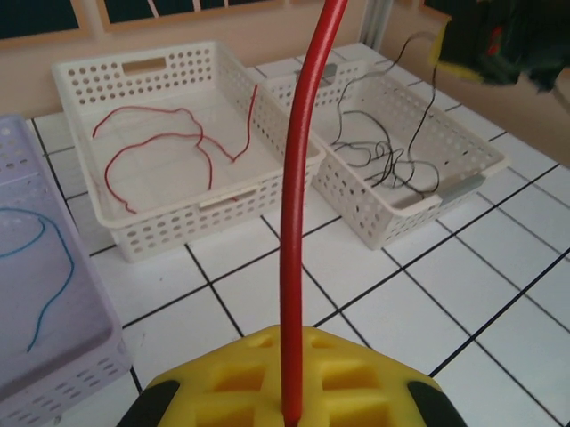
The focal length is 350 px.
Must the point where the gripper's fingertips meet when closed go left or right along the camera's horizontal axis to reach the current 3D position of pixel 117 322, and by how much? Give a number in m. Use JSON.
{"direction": "left", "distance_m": 0.124}

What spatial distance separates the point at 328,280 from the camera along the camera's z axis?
0.394 m

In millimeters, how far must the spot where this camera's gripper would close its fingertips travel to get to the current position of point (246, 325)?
272

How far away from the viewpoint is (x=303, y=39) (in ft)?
2.469

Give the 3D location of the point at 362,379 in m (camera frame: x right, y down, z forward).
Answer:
(0.016, 0.033, 0.071)

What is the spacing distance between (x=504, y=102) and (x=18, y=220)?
810mm

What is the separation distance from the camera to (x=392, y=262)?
16.49 inches

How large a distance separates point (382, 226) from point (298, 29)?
0.533m

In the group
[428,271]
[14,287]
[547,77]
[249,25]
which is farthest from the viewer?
[249,25]

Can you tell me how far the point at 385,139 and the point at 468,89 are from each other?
0.287 meters

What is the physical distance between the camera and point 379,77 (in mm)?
573

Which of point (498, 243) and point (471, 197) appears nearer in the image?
point (498, 243)

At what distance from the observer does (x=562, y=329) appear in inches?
14.95

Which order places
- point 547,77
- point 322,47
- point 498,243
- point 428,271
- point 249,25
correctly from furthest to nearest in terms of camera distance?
point 249,25, point 498,243, point 428,271, point 547,77, point 322,47

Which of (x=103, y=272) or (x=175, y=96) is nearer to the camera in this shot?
(x=103, y=272)

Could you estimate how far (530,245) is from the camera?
1.501ft

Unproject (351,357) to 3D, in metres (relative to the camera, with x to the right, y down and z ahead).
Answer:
(0.014, 0.030, 0.073)

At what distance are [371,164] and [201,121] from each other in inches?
10.87

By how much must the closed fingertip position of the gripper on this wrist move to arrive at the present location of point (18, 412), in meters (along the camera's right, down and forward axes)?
(-0.184, 0.101, 0.147)

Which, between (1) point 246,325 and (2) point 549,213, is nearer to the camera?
(1) point 246,325

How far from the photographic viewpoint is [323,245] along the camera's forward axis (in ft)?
1.397

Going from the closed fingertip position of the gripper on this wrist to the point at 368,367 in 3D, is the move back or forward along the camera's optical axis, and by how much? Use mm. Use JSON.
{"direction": "back", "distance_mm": 24}

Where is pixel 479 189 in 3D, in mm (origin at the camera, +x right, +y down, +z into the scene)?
(292, -38, 520)

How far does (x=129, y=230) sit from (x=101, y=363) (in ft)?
0.404

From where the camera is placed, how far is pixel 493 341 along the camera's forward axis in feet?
1.194

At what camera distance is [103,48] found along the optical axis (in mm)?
539

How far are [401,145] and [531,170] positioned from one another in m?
0.214
